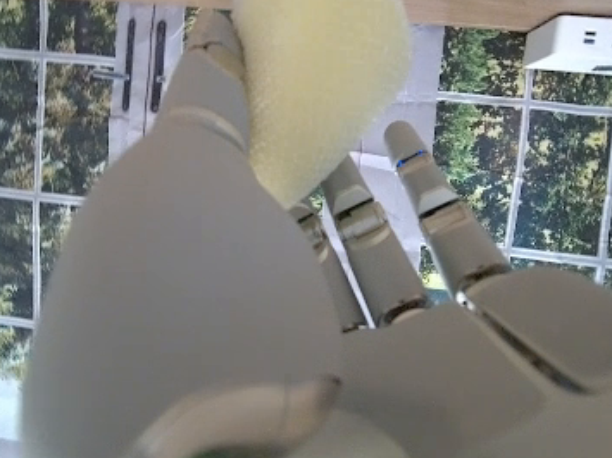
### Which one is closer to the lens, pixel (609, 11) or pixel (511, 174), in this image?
pixel (609, 11)

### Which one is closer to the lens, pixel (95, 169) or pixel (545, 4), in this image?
pixel (545, 4)

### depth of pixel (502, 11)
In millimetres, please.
approximately 513 mm

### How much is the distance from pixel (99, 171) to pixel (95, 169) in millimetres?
approximately 6 mm

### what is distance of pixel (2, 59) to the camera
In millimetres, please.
approximately 565 mm

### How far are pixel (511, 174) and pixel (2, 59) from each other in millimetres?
approximately 793 mm

